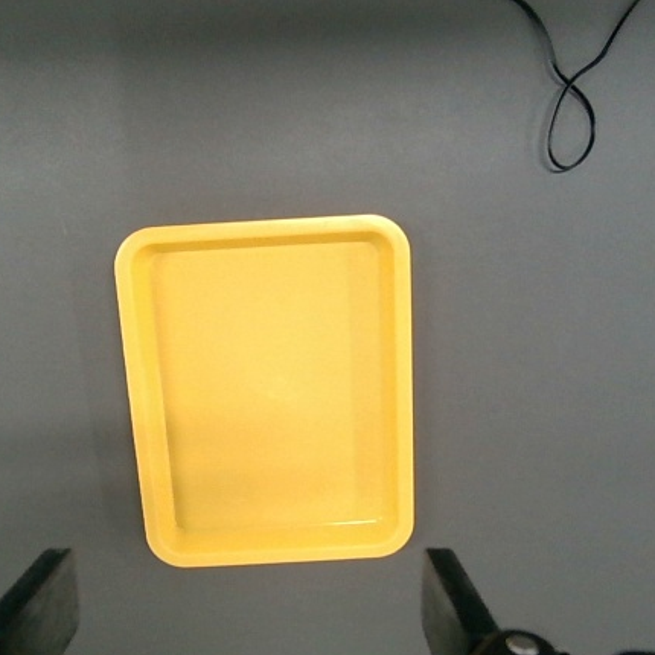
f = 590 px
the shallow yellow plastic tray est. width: 26.3 cm
